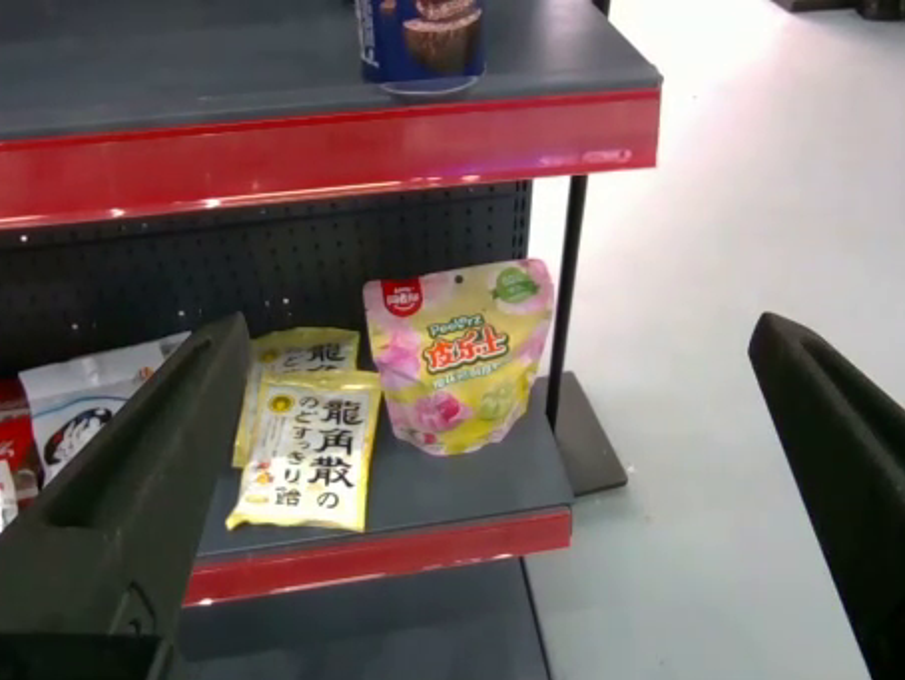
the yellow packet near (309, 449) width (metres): 0.120
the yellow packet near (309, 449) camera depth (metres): 0.672
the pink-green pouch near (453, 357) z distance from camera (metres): 0.622
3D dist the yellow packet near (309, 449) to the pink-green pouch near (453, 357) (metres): 0.180
